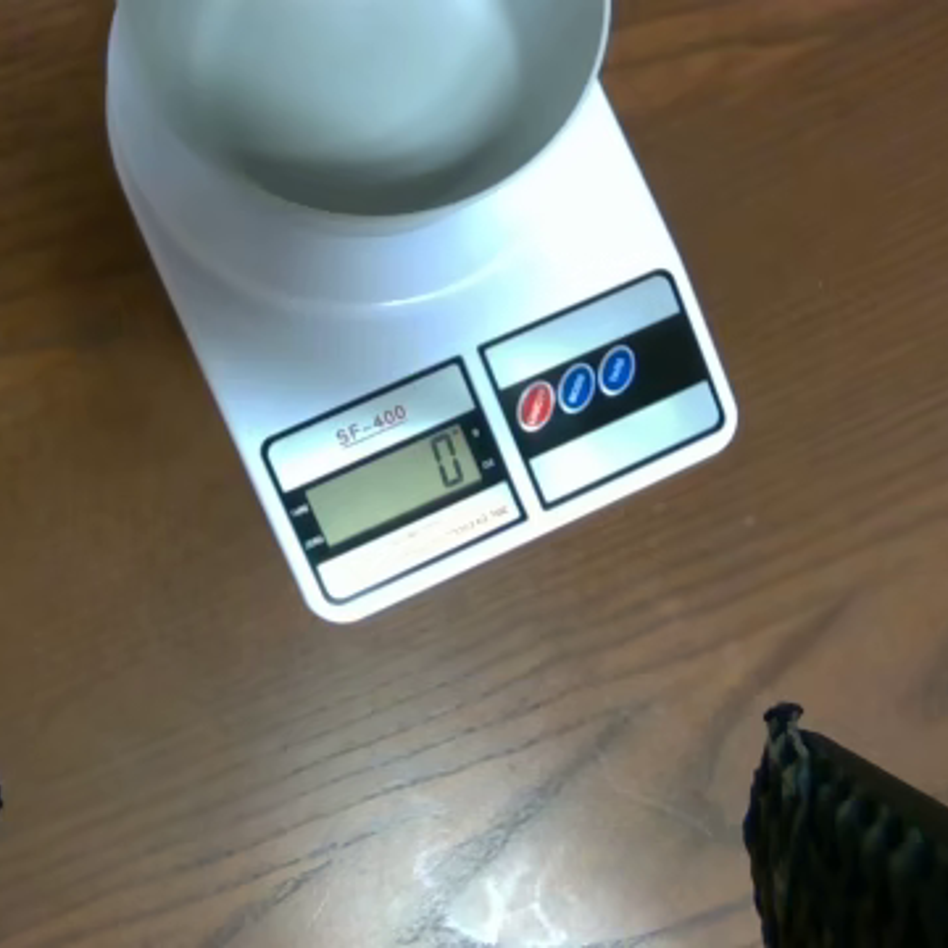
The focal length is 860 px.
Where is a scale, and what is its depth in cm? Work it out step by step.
Position in the image: (462, 367)
Edge pixels: (191, 338), (627, 146)
Span in the image = sqrt((627 - 191)^2 + (338 - 146)^2) = 476 px
Physical span ≈ 15.0 cm
Depth = focal length * physical span / span in the image = 860 * 15.0 / 476 = 27.1 cm
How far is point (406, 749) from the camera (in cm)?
27.6
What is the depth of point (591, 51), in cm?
20.8
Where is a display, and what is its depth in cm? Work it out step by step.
Position in the image: (427, 470)
Edge pixels: (316, 520), (470, 451)
Span in the image = sqrt((470 - 316)^2 + (520 - 451)^2) = 169 px
Physical span ≈ 5.2 cm
Depth = focal length * physical span / span in the image = 860 * 5.2 / 169 = 26.5 cm
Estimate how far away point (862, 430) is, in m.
0.296
